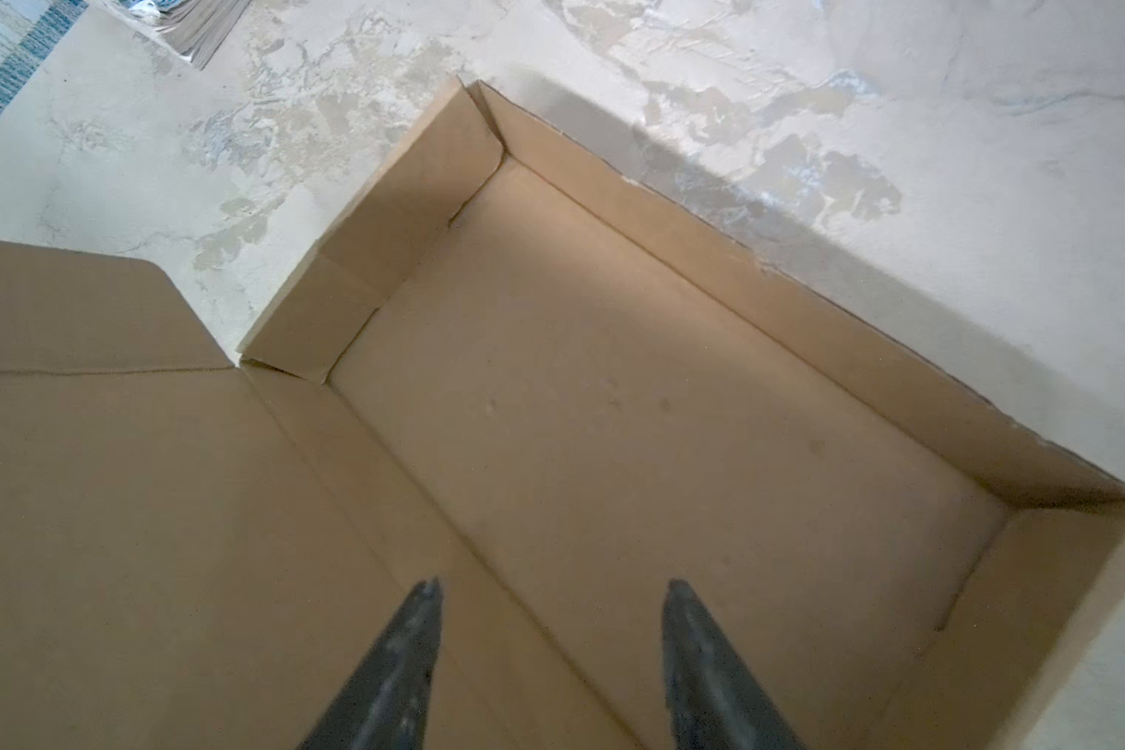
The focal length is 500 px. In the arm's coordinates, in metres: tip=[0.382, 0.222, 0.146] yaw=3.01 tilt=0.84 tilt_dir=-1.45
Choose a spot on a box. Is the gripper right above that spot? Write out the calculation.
Box: at (535, 401)
Going straight down, the gripper lands at: (623, 562)
Gap right in the image ≈ -0.038 m
Gap up in the image ≈ 0.066 m
Image right, in the arm's axes = (cos(yaw), sin(yaw)) = (cos(3.01), sin(3.01)) = (-0.991, 0.131)
Image up, in the arm's axes = (-sin(yaw), cos(yaw)) = (-0.131, -0.991)
Move = gap right × image right + gap up × image up = -0.038 × (-0.991, 0.131) + 0.066 × (-0.131, -0.991) = (0.029, -0.070) m
Target = tip + move = (0.382, 0.222) + (0.029, -0.070) = (0.411, 0.152) m
Length of the move = √(0.029² + (-0.070)²) = 0.076 m
Lined up (within 0.02 m)? 0.076 ≥ 0.02, so no
